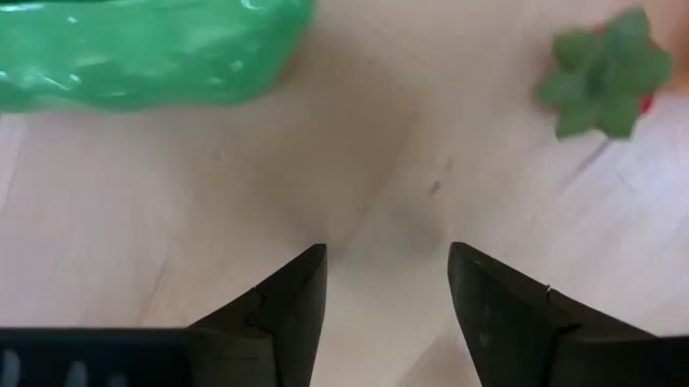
Is the green pod at (x=140, y=54) leftward or rightward of the gripper?
Left.
Teleop question: on the wrist feed, do I drive up or down to aim at the green pod at (x=140, y=54)?
Up.
